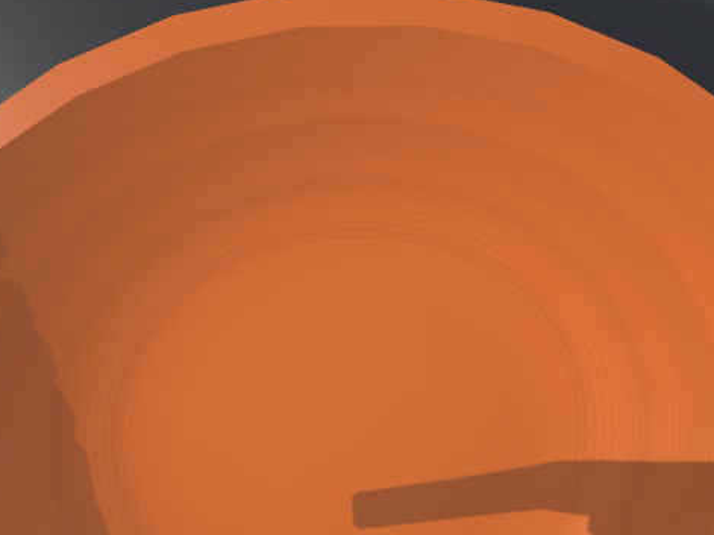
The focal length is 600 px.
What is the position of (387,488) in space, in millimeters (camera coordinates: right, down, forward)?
(5, 38, 100)

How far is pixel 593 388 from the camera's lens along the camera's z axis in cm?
9.4

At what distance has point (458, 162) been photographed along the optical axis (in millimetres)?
76

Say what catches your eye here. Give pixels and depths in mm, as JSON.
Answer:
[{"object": "bowl", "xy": [344, 356], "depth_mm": 92}]

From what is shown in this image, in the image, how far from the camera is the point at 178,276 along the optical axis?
0.278 feet

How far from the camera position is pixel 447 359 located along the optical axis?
3.69 inches

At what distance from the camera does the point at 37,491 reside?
88 millimetres

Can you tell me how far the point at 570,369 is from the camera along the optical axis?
3.70 inches

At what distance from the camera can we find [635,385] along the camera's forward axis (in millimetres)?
91

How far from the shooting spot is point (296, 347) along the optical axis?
3.61 inches

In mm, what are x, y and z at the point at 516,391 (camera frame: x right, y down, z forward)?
(26, 20, 96)

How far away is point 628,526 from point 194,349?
7.6 cm

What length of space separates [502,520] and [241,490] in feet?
0.15
